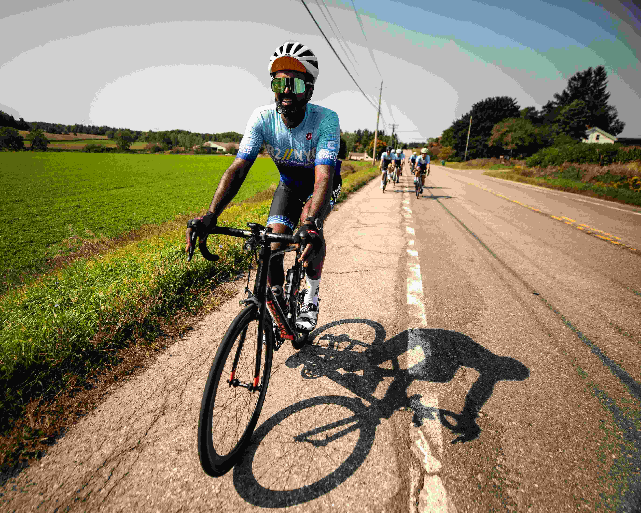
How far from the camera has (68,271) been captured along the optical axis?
4059 mm

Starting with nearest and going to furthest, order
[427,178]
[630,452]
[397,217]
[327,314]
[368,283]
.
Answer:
[630,452] < [327,314] < [368,283] < [397,217] < [427,178]

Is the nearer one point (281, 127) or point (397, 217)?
point (281, 127)

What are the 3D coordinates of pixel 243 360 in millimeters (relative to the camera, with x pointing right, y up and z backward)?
(-476, -648, -1820)

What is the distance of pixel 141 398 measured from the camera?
6.95 feet

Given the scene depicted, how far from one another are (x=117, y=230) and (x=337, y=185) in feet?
35.8

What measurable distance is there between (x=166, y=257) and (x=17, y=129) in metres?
111

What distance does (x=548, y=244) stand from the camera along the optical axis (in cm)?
642

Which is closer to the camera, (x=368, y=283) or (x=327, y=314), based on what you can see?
(x=327, y=314)

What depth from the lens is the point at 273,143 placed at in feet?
8.14

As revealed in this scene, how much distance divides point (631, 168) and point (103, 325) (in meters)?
25.3

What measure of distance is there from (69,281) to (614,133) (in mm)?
103008

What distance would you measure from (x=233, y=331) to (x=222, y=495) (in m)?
0.85

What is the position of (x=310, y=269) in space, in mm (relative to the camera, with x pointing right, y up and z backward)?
(-86, -117, -2619)

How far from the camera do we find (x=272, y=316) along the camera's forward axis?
7.11 ft

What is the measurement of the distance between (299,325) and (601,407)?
2329 millimetres

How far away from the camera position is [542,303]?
3754 mm

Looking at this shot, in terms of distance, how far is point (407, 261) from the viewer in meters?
5.14

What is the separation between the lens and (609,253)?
5.85m

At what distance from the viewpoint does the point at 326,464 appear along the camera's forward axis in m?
1.70

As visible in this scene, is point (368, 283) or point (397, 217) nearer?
point (368, 283)

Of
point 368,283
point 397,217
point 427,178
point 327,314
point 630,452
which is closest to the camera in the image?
point 630,452

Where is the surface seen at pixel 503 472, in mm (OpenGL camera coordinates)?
(1040, -1230, -1666)
